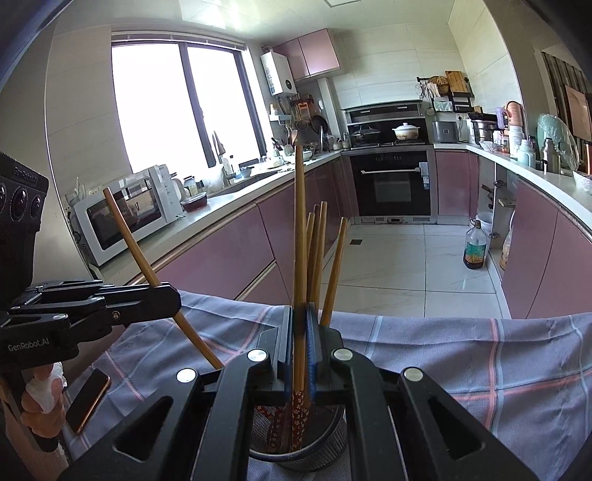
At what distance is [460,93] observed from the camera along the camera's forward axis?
4.699ft

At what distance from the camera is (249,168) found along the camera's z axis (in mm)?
1673

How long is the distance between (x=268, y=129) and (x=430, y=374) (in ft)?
7.64

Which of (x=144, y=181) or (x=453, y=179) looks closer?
(x=144, y=181)

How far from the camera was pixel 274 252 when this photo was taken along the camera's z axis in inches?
45.89

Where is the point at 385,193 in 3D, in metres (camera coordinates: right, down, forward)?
(0.861, -0.614, 2.047)

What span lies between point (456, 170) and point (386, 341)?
6.720 feet

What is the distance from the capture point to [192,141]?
1407mm

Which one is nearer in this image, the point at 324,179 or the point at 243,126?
the point at 324,179

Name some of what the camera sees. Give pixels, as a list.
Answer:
- microwave [126, 214]
- phone [89, 400]
- holder [326, 444]

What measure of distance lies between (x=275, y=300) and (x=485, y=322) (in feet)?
3.44

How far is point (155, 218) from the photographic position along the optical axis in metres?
0.74

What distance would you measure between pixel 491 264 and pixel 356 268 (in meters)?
1.04

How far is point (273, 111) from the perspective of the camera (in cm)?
191.1

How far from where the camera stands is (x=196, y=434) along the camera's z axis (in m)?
0.05

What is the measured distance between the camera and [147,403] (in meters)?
0.05

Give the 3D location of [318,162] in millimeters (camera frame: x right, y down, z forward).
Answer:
(152, -682, 1563)

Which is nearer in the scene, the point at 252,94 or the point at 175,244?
the point at 175,244
